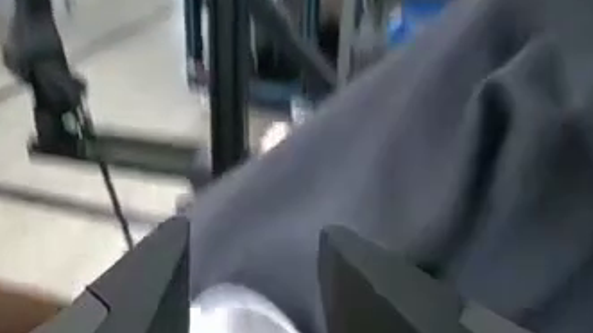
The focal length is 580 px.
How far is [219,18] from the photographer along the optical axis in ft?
1.909

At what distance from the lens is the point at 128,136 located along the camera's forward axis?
75.6cm

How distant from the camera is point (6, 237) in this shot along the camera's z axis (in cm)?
181.3

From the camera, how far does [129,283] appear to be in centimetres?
7.4

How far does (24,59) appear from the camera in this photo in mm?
647

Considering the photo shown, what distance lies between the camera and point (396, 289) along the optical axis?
82 millimetres

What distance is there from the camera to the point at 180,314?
0.083 meters

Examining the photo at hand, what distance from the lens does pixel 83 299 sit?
0.069m

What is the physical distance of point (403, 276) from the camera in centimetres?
8.6
